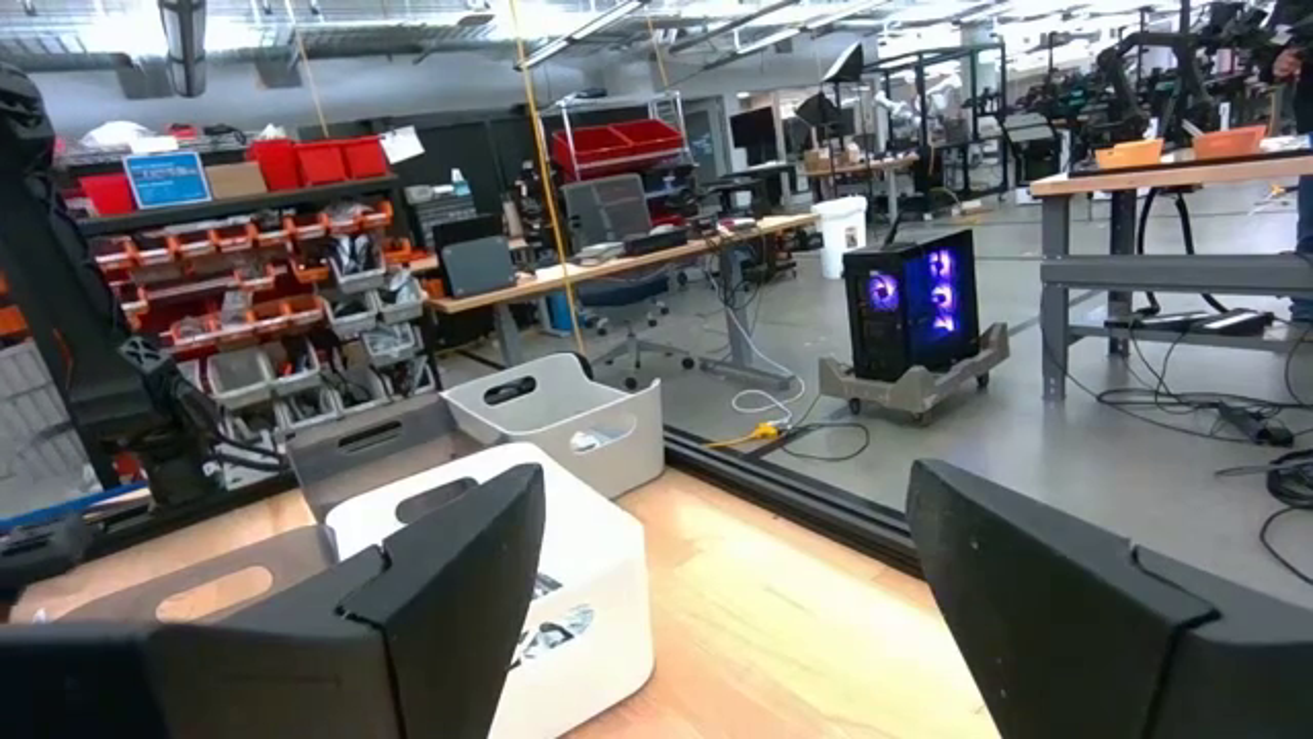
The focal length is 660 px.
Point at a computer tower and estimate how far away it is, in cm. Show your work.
Pixel: (913, 319)
Edge pixels: (906, 245), (919, 363)
Apparent size = √((919 − 906)² + (363 − 245)²) = 119 px
Real size ≈ 45.0 cm
Depth = focal length × real size ÷ apparent size = 660 × 45.0 ÷ 119 = 249.6 cm
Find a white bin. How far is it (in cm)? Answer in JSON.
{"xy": [595, 423], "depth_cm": 52.6}
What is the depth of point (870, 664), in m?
0.339
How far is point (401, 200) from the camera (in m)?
2.240
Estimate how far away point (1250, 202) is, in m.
3.198
